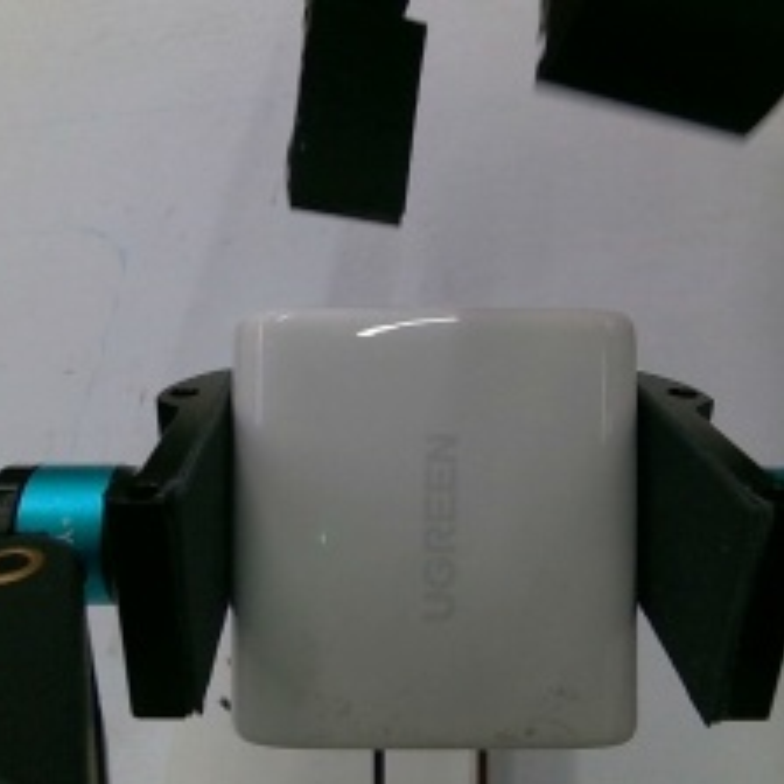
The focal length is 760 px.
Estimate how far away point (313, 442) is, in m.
0.078
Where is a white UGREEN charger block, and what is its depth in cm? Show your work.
Pixel: (435, 425)
Edge pixels: (236, 530), (631, 530)
Size in pixels = 631 - 236 = 395 px
Real size: about 4.1 cm
Depth = focal length * real size / size in pixels = 760 * 4.1 / 395 = 7.9 cm
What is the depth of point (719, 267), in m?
0.271
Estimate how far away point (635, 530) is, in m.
0.081
